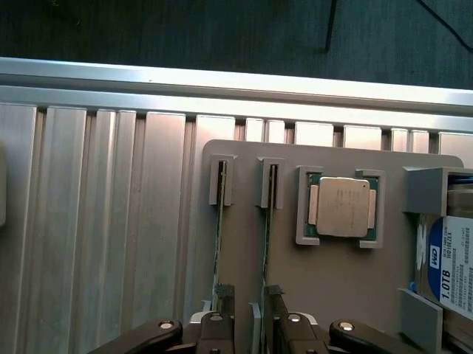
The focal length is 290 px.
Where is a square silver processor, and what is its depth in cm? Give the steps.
Position in the image: (344, 197)
Endpoints: (341, 236), (345, 177)
Span in pixels = sqrt((345 - 341)**2 + (236 - 177)**2) = 59 px
Actual span ~ 4.3 cm
Depth = focal length * actual span / span in pixels = 290 * 4.3 / 59 = 21.1 cm
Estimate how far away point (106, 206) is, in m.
0.231
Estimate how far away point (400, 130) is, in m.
0.238
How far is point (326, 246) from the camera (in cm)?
22.4
